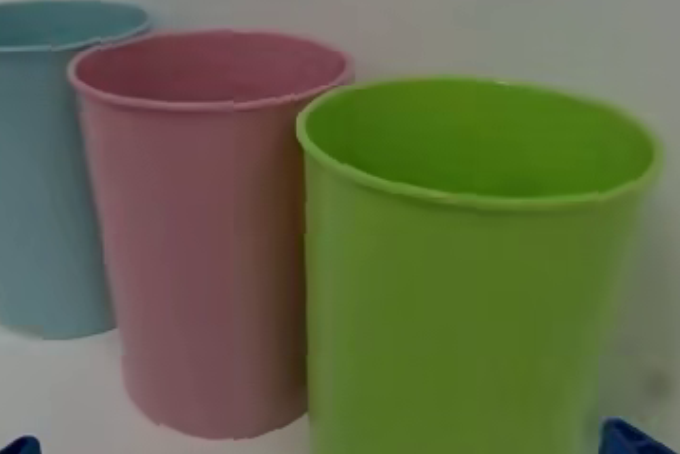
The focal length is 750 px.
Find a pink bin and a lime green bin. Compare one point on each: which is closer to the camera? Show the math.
Pink bin: at (196, 171), depth: about 37.5 cm
Lime green bin: at (462, 282), depth: about 29.0 cm
Depths: 29.0 < 37.5
Closer to the camera: lime green bin
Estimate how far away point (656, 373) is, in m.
0.44
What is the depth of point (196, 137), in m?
0.36
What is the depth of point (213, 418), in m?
0.46
